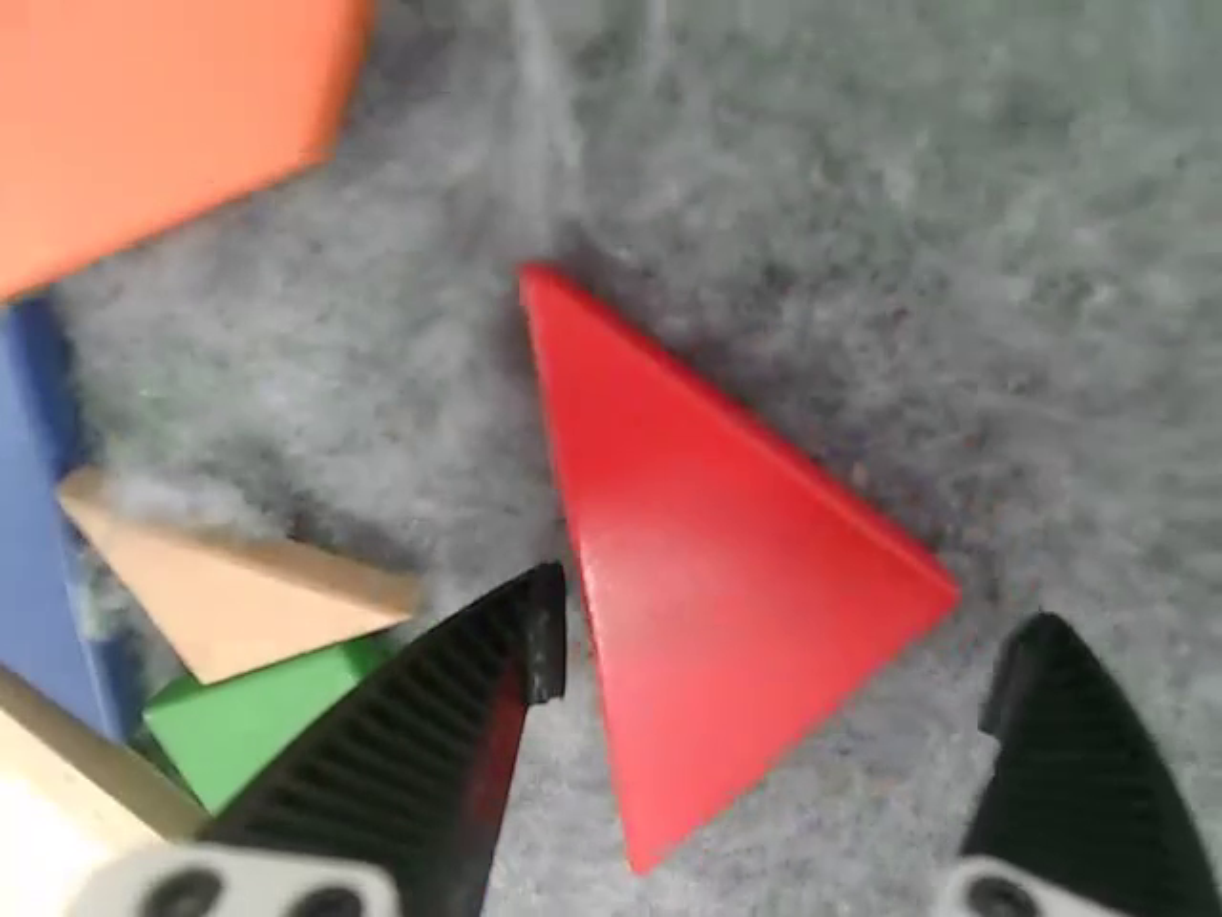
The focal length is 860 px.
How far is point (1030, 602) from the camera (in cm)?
12.1
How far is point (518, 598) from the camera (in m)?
0.114
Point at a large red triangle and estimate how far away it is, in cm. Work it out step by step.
Position in the image: (707, 574)
Edge pixels: (578, 570), (878, 514)
Apparent span = √((878 - 578)² + (570 - 514)²) = 305 px
True span ≈ 3.9 cm
Depth = focal length · true span / apparent span = 860 · 3.9 / 305 = 11.0 cm
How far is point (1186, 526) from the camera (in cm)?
11.4
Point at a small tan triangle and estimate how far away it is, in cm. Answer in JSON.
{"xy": [230, 595], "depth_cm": 12.0}
